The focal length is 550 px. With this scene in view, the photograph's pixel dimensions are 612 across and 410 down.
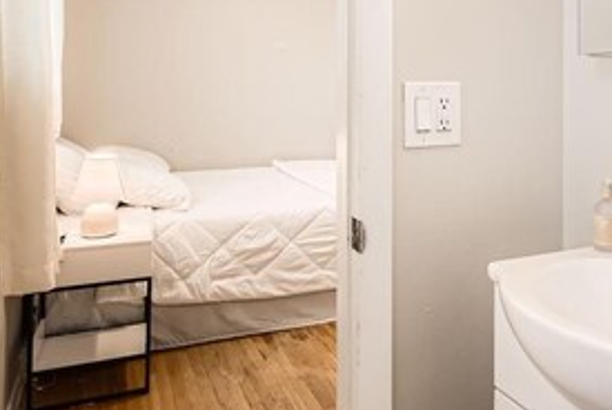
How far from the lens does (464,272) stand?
1.11 meters

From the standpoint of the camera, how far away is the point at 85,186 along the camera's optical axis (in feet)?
9.30

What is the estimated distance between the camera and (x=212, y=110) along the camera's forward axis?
13.7ft

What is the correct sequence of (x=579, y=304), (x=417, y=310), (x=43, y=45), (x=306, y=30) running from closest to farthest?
(x=579, y=304)
(x=417, y=310)
(x=43, y=45)
(x=306, y=30)

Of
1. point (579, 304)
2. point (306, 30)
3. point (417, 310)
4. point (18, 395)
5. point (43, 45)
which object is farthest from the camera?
point (306, 30)

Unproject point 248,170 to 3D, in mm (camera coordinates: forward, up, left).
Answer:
(4135, 285, 369)

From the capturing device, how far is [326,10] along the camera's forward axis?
13.9 feet

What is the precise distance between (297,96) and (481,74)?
133 inches

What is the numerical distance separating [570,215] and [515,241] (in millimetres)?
158

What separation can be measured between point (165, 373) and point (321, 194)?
1093 mm

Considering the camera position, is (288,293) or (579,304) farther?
(288,293)

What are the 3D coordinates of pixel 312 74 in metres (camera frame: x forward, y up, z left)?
(4.33, 1.06, -0.08)

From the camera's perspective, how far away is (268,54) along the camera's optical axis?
424cm

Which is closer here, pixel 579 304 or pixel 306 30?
pixel 579 304

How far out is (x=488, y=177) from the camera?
3.60ft

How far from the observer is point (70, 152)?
10.2ft

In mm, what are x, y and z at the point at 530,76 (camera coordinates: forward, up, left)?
(1098, 277, -494)

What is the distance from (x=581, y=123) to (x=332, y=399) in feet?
5.53

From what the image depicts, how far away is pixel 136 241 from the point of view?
249 centimetres

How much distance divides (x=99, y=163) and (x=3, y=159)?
974mm

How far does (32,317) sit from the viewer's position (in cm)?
263

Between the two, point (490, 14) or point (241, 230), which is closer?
point (490, 14)

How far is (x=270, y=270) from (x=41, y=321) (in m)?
0.94
